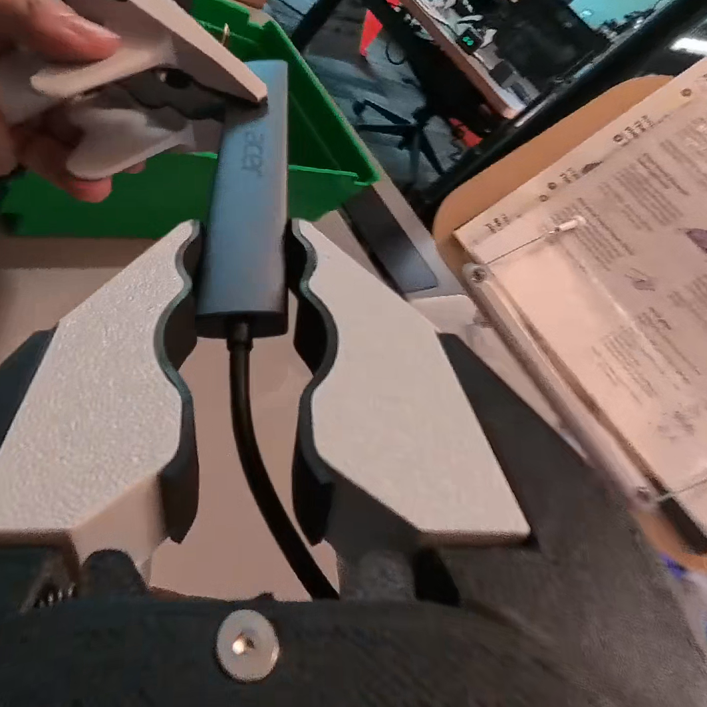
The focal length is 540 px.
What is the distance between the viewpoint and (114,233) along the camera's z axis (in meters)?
0.34

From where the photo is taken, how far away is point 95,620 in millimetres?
52

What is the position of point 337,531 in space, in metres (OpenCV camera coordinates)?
(-0.004, 0.023, 0.078)

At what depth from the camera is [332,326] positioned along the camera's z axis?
0.10 metres

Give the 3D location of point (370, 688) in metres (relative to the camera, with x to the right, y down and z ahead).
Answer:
(0.000, 0.028, 0.053)

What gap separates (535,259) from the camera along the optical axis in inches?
18.55

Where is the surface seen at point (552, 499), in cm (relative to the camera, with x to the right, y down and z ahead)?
(2.3, 1.7, 7.7)

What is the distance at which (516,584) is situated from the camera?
0.222ft

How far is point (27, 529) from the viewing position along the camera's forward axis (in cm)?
6.0

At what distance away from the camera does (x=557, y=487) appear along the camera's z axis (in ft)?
0.26

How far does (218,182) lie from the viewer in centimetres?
13.7

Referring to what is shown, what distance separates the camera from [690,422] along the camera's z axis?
0.46 m
